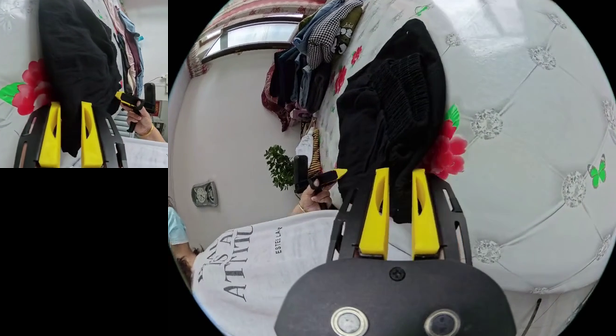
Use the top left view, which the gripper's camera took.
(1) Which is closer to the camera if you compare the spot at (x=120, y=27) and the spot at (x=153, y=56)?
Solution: spot at (x=120, y=27)
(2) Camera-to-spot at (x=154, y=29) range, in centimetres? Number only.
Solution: 160.8
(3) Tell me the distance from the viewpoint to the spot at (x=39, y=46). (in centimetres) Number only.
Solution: 13.6
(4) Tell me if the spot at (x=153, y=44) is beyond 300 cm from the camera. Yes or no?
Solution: no
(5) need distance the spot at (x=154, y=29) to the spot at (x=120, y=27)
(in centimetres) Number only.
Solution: 147.3
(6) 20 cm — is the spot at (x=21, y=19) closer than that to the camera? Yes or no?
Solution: yes
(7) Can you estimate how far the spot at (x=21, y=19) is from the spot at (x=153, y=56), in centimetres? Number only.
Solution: 213.4
